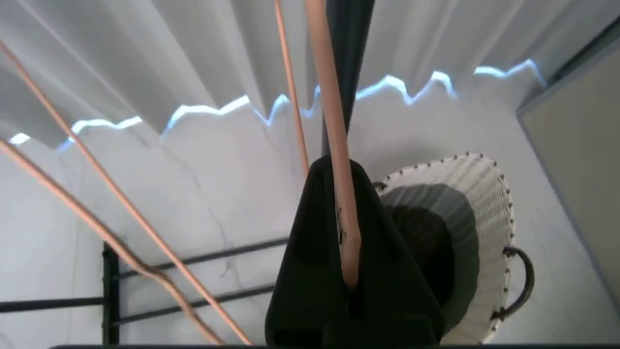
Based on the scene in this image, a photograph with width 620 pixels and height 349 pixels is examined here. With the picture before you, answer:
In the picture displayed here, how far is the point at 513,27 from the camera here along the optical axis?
102.8cm

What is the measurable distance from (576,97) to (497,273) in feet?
2.52

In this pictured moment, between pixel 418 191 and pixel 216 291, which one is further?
pixel 216 291

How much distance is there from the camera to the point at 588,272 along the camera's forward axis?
1042 millimetres

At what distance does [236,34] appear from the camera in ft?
2.84

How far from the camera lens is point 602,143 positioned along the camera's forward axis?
3.164ft

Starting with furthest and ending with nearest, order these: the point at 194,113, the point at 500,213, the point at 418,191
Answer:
the point at 194,113
the point at 418,191
the point at 500,213

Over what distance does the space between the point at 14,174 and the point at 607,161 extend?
6.834ft

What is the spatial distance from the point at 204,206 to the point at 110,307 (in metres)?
0.43

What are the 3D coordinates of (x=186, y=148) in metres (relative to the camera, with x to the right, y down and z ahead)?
(-0.476, -0.101, 1.222)

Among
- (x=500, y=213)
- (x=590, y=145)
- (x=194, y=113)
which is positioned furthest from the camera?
(x=194, y=113)

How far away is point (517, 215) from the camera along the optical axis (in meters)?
1.11

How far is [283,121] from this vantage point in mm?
1253

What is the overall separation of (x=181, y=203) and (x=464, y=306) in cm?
95.5

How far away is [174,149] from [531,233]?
1350 mm

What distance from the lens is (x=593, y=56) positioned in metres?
0.96

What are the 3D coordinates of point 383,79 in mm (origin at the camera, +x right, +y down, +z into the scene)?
(299, -382, 1246)

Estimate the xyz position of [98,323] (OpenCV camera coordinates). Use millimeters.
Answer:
(-690, 489, 1016)

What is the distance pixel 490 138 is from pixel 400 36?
0.55 metres

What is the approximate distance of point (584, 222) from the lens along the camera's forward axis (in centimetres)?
105.6

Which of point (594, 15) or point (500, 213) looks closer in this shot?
point (500, 213)

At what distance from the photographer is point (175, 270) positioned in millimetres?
1059
